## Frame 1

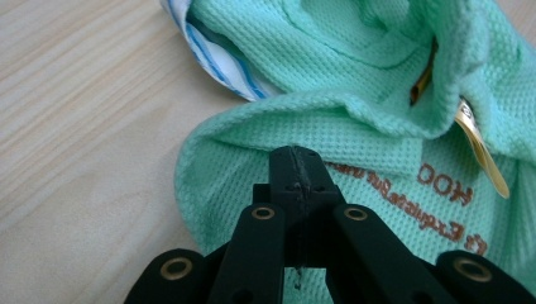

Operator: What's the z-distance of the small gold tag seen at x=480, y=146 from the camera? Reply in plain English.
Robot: About 5 inches from the camera.
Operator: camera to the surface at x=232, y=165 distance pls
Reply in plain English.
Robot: 4 inches or so.
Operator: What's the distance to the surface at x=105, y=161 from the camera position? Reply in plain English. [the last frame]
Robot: The camera is 4 inches from the surface at x=105, y=161.
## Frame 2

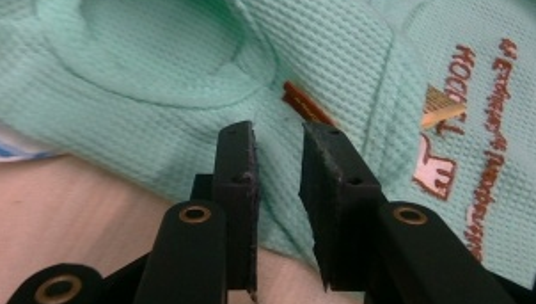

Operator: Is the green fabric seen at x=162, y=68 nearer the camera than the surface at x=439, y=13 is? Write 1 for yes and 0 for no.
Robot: 1
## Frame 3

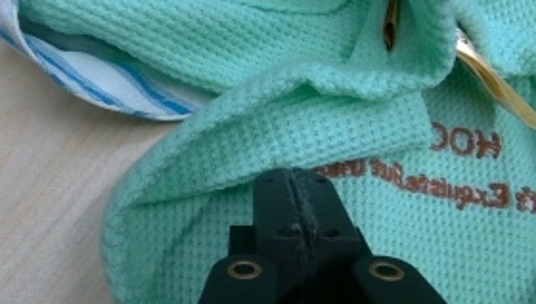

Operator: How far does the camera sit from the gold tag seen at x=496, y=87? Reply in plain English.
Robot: It's about 4 inches away.
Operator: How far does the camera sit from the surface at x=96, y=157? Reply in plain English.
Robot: It's 4 inches away.
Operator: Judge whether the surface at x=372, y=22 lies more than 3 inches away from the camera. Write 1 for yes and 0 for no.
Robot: 1
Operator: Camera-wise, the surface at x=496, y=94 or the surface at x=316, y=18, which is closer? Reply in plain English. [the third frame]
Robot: Closer: the surface at x=496, y=94
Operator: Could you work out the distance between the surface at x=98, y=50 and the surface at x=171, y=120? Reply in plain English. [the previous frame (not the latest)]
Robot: roughly 1 inch
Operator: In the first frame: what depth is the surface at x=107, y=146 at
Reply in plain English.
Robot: The surface at x=107, y=146 sits about 4 inches away.
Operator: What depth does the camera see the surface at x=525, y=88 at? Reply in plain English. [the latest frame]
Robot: It's about 5 inches away.
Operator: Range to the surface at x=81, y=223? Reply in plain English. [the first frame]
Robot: The camera is 4 inches from the surface at x=81, y=223.
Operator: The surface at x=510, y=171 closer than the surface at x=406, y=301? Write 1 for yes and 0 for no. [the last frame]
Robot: 0
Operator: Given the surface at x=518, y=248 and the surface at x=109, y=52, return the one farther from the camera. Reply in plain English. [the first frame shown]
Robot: The farther one is the surface at x=109, y=52.
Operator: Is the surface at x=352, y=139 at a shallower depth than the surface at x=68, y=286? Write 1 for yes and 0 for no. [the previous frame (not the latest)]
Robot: 0
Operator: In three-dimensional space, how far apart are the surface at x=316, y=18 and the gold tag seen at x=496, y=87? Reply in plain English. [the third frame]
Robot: Close to 2 inches.
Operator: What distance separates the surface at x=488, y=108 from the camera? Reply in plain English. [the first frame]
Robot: Approximately 4 inches.
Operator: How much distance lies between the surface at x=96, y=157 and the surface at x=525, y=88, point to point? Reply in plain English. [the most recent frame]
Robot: It's about 5 inches.
